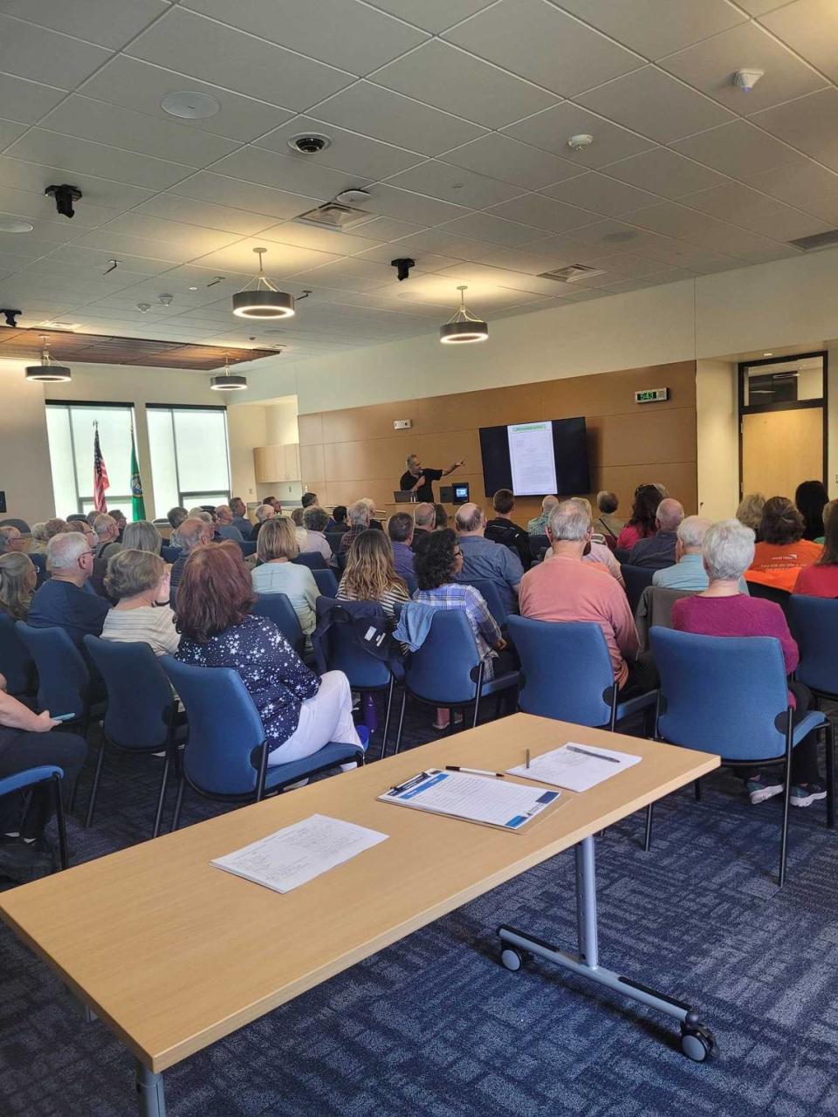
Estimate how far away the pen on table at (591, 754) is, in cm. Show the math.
Opposite edges: (568, 746), (620, 761)
Actual span ≈ 14.3 cm
Span in the image = √((620 - 568)² + (761 - 746)²) = 54 px
Focal length ≈ 820 px
Distance = focal length · actual span / span in the image = 820 · 14.3 / 54 = 217.1 cm
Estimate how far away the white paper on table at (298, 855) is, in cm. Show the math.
Opposite edges: (211, 866), (385, 835)
Actual span ≈ 35.3 cm
Span in the image = √((385 - 211)² + (866 - 835)²) = 177 px
Distance = focal length · actual span / span in the image = 820 · 35.3 / 177 = 163.5 cm
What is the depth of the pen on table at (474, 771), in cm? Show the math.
Opposite edges: (445, 767), (503, 776)
Actual span ≈ 14.6 cm
Span in the image = √((503 - 445)² + (776 - 767)²) = 59 px
Distance = focal length · actual span / span in the image = 820 · 14.6 / 59 = 202.9 cm
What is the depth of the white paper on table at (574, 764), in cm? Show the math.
Opposite edges: (508, 770), (640, 757)
Actual span ≈ 33.3 cm
Span in the image = √((640 - 508)² + (770 - 757)²) = 133 px
Distance = focal length · actual span / span in the image = 820 · 33.3 / 133 = 205.3 cm
